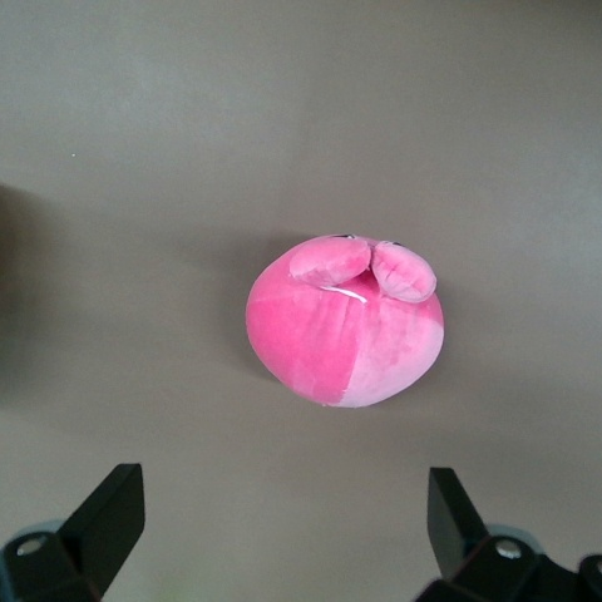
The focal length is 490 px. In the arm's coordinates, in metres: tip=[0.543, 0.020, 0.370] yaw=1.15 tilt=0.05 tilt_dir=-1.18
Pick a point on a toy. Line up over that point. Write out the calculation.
Toy: at (346, 312)
Going straight down, the gripper lands at: (317, 330)
Error right in the picture ≈ 0.024 m
Error up in the picture ≈ 0.016 m
Picture right, in the arm's axes = (cos(yaw), sin(yaw)) = (cos(1.15), sin(1.15)) = (0.408, 0.913)
Picture up, in the arm's axes = (-sin(yaw), cos(yaw)) = (-0.913, 0.408)
Move = error right · picture right + error up · picture up = 0.024 · (0.408, 0.913) + 0.016 · (-0.913, 0.408) = (-0.005, 0.028) m
Goal = tip + move = (0.543, 0.020) + (-0.005, 0.028) = (0.538, 0.048) m
Length of the move = √((-0.005)² + 0.028²) = 0.028 m
Lined up before the move (within 0.02 m)? 0.028 ≥ 0.02, so no
